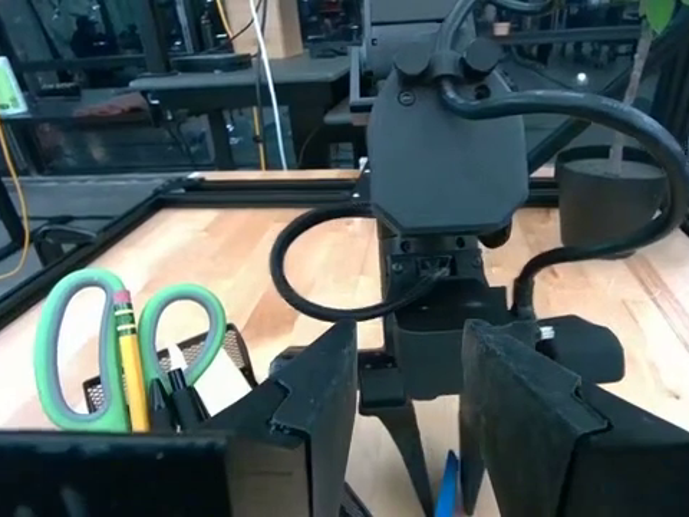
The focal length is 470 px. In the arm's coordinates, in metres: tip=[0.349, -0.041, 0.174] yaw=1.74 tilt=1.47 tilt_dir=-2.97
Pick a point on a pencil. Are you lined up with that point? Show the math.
Pencil: pixel (127, 358)
Where the gripper would land, going straight down: below the image
Offset right in the image ≈ -0.115 m
Offset up in the image ≈ 0.069 m
Image right, in the arm's axes = (cos(yaw), sin(yaw)) = (cos(1.74), sin(1.74)) = (-0.168, 0.986)
Image up, in the arm's axes = (-sin(yaw), cos(yaw)) = (-0.986, -0.168)
Move = offset right × image right + offset up × image up = -0.115 × (-0.168, 0.986) + 0.069 × (-0.986, -0.168) = (-0.049, -0.125) m
Goal = tip + move = (0.349, -0.041) + (-0.049, -0.125) = (0.300, -0.166) m
Length of the move = √((-0.049)² + (-0.125)²) = 0.134 m
Lined up (within 0.02 m)? 0.134 ≥ 0.02, so no
